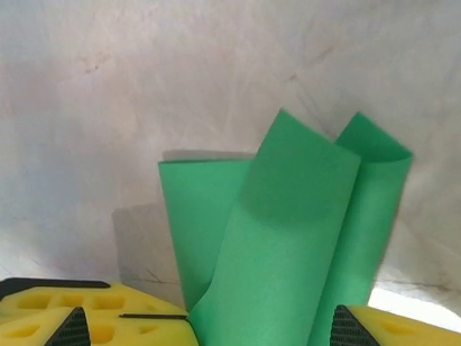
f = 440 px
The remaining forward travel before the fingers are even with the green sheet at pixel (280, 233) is 20mm.
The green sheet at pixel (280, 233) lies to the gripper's right.
